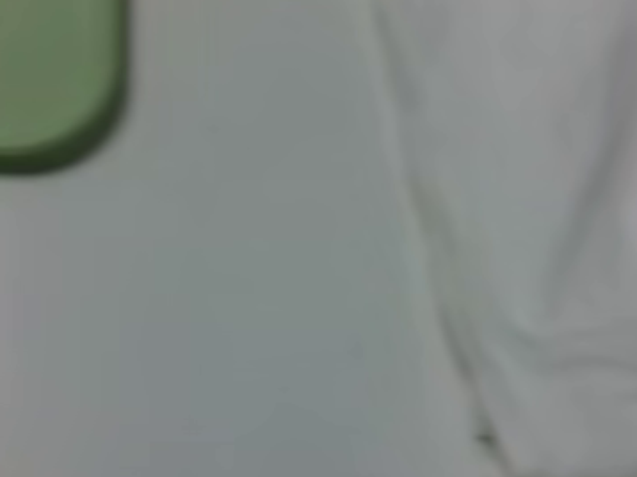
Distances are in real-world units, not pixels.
> How far from the spot at pixel (262, 120) is the spot at pixel (230, 387)?
0.080m
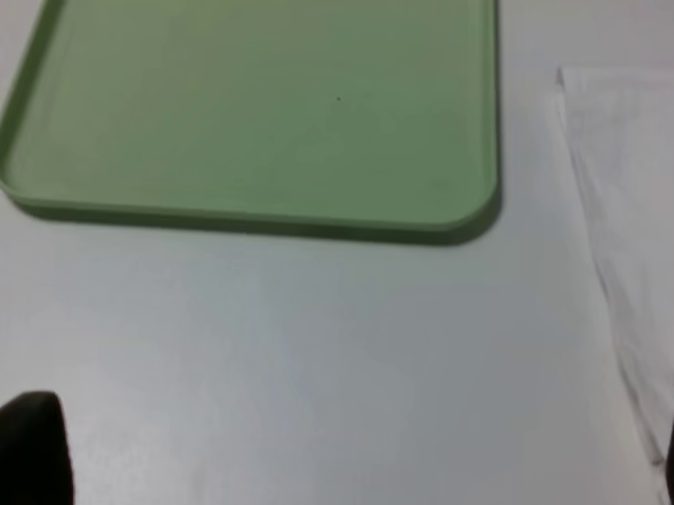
> How far from the spot at pixel (634, 49) is the spot at pixel (552, 386)?
0.193m
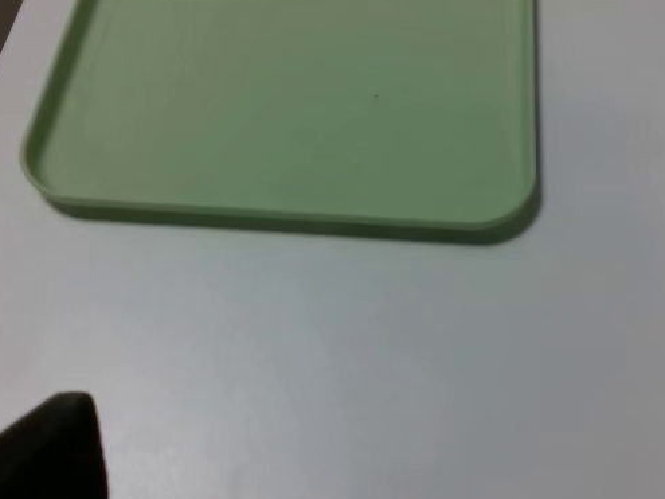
> How far from the spot at pixel (546, 414) is the spot at pixel (157, 271)?
0.176m
